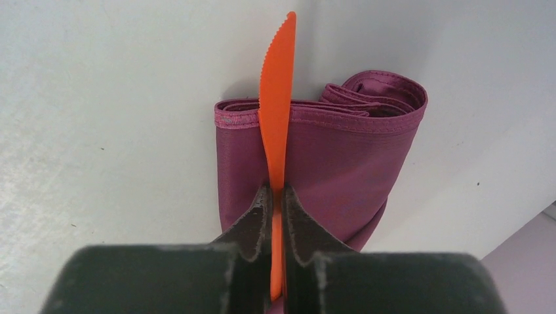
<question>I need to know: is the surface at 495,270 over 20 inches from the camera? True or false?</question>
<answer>False</answer>
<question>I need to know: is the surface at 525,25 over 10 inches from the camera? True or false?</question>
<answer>False</answer>
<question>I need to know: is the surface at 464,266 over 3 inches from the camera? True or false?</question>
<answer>False</answer>
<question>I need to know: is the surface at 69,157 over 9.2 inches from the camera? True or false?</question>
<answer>False</answer>
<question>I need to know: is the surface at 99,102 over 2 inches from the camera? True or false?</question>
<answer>True</answer>
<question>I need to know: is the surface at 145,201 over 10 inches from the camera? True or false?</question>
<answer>False</answer>
